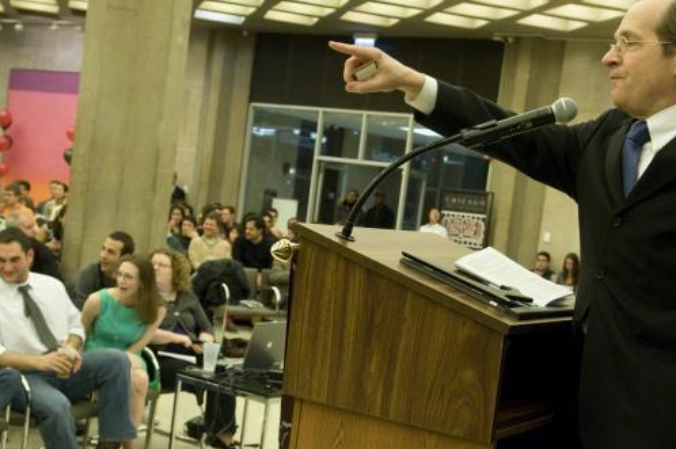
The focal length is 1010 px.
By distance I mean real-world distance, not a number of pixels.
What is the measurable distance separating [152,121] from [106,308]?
3.30 m

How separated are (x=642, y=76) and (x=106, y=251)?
5232 mm

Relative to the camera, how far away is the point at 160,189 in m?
9.13

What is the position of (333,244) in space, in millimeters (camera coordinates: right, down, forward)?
(-10, 41, 2031)

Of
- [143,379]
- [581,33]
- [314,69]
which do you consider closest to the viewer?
[143,379]

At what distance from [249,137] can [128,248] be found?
13.9 meters

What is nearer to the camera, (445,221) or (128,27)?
(128,27)

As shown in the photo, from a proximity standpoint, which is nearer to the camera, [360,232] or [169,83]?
[360,232]

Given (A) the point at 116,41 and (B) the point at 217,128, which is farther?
(B) the point at 217,128

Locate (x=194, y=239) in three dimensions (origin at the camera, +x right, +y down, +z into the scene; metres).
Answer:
(-1.62, 0.17, 11.41)

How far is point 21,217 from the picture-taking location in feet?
29.8

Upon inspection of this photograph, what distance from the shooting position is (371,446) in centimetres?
205

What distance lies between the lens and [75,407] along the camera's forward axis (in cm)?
532

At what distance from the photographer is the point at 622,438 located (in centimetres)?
179

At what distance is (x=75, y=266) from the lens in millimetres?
9035

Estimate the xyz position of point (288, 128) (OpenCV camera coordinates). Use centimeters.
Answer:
(-100, -193, 2038)

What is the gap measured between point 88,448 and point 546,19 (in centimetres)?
1185

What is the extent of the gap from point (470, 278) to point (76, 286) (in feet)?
17.1

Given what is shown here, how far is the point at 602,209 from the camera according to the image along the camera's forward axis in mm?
1933

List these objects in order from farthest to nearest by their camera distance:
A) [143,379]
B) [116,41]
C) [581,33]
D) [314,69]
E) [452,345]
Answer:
[314,69], [581,33], [116,41], [143,379], [452,345]

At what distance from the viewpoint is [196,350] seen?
21.4 ft

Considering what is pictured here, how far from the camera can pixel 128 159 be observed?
29.1ft

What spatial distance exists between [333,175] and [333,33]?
2789 mm
